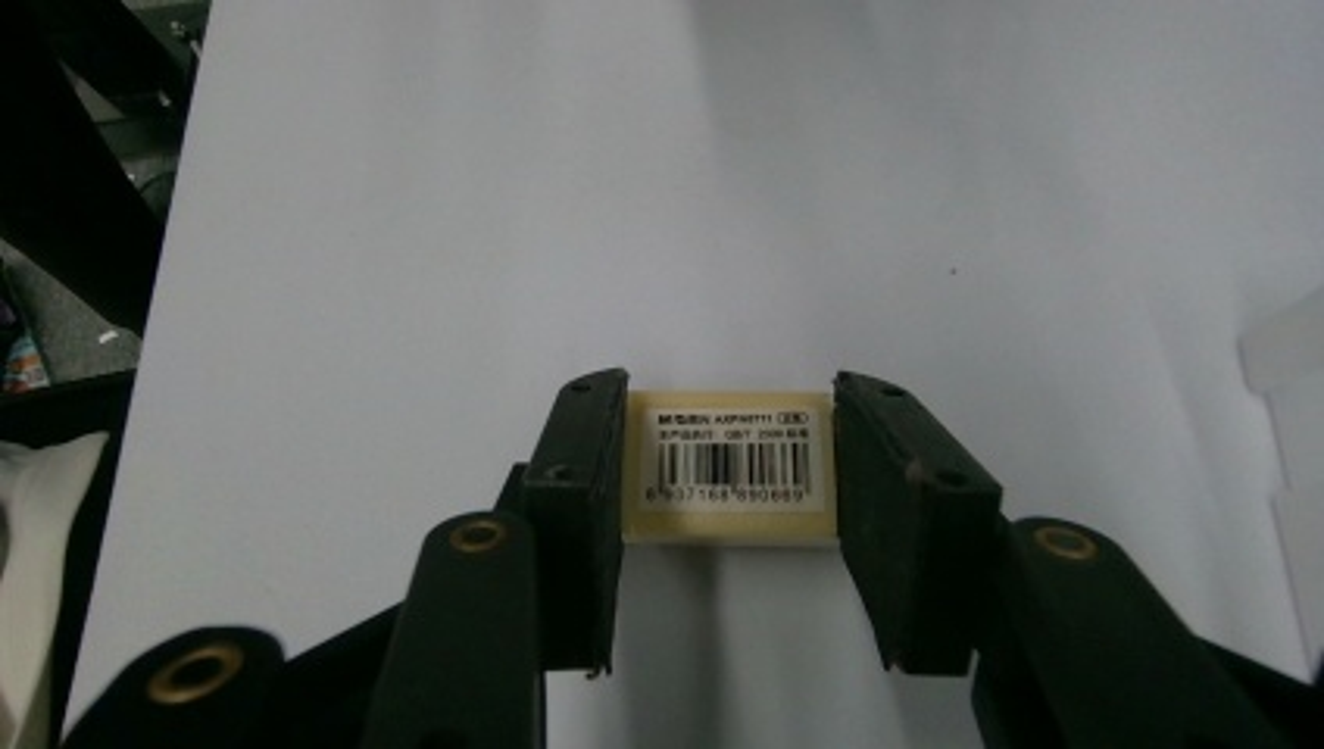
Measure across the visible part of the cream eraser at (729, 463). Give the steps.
Physical size: about 1.9 cm
Edge pixels: (728, 541), (731, 394)
Size in the image = sqrt((731 - 728)^2 + (541 - 394)^2) = 147 px
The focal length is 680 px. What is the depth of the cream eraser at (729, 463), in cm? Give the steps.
Distance from the camera = focal length * physical size / size in the image = 680 * 1.9 / 147 = 8.8 cm
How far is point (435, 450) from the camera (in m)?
0.124
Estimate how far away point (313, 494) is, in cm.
12.3
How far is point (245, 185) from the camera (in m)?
0.150
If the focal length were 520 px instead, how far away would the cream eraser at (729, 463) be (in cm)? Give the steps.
Distance from the camera = focal length * physical size / size in the image = 520 * 1.9 / 147 = 6.7 cm
